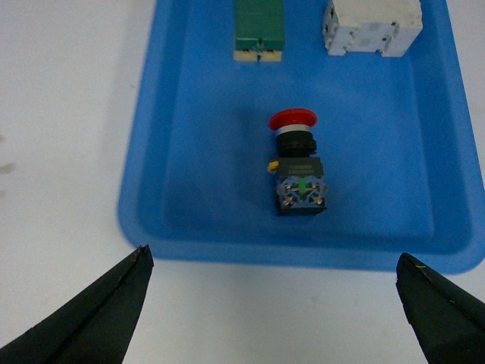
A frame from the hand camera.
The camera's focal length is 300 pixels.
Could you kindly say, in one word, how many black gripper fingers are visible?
Two
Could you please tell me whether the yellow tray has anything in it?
The tray is actually blue, and it does have things in it.
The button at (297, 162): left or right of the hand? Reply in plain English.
Measured against the claw, the button at (297, 162) lies right.
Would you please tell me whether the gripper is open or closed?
The gripper is open.
